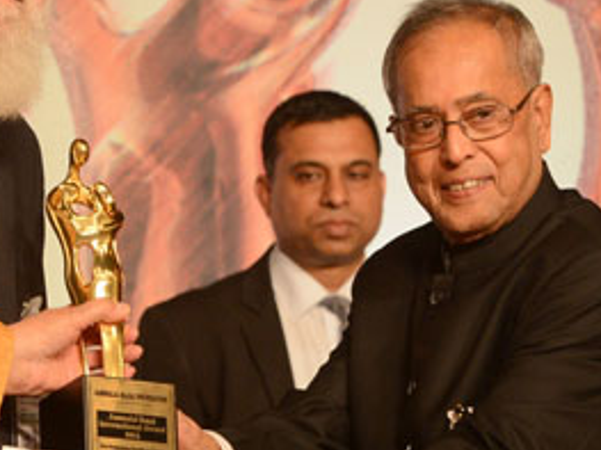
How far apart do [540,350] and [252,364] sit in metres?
2.04

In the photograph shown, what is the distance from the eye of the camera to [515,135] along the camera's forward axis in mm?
3644

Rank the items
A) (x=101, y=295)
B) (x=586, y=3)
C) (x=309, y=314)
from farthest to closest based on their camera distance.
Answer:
(x=586, y=3)
(x=309, y=314)
(x=101, y=295)

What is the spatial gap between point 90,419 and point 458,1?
3.61 feet

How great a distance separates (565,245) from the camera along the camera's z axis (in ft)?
11.7

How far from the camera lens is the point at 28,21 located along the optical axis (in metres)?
3.51

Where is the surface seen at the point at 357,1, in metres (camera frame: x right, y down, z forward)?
(0.20, -0.76, 6.60)

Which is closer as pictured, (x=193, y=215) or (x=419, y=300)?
(x=419, y=300)

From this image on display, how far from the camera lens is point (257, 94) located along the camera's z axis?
6.42 meters

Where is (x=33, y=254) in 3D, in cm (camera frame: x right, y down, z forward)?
(-49, 6, 357)

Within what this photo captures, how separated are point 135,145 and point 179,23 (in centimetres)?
43

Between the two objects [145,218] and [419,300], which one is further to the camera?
[145,218]

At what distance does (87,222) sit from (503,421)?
0.81 metres

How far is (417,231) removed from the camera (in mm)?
3979

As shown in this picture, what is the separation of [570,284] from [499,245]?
196 mm

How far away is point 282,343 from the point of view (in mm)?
5463

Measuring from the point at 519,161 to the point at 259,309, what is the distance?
6.48 ft

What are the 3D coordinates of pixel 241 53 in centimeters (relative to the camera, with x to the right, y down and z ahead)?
(-20, -57, 643)

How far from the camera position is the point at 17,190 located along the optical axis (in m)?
3.52

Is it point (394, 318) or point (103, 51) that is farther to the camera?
point (103, 51)

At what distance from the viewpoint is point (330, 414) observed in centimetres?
393

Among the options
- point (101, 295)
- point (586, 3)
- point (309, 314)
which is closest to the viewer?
point (101, 295)

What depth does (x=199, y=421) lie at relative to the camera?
536cm
